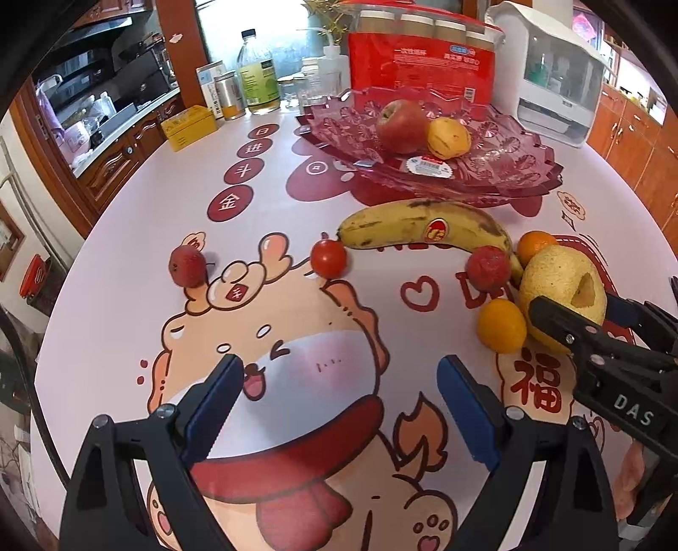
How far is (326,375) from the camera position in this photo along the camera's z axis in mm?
154

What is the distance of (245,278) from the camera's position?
0.199m

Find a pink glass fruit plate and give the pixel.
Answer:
(500, 169)

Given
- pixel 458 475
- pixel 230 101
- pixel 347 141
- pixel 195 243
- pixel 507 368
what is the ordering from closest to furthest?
pixel 458 475, pixel 507 368, pixel 195 243, pixel 347 141, pixel 230 101

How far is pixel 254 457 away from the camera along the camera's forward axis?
12.6cm

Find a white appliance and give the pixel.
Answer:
(559, 76)

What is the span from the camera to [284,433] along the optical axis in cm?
13.5

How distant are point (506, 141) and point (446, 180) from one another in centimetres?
20.6

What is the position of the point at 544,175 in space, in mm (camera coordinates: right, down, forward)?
(188, -102, 164)

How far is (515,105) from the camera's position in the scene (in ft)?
1.070

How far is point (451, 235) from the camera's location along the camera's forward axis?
18.3 centimetres

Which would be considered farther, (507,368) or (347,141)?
(347,141)

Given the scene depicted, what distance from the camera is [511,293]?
0.173m

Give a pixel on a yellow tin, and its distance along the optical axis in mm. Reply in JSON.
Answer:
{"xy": [188, 126], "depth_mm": 372}

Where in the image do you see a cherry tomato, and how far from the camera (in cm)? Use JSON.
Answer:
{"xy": [328, 257], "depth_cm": 17.6}

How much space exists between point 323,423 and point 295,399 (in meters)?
0.022

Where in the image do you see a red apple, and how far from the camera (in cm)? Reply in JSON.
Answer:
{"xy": [401, 125], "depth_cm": 23.4}

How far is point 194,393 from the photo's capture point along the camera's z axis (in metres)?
0.078

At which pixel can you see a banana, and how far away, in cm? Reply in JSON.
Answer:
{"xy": [423, 229], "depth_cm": 18.4}

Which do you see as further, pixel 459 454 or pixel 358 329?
pixel 358 329

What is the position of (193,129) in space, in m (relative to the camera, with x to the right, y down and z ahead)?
(-0.280, -0.309, 0.382)

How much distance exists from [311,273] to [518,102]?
52.5 cm

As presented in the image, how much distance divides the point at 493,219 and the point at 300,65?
0.521 m
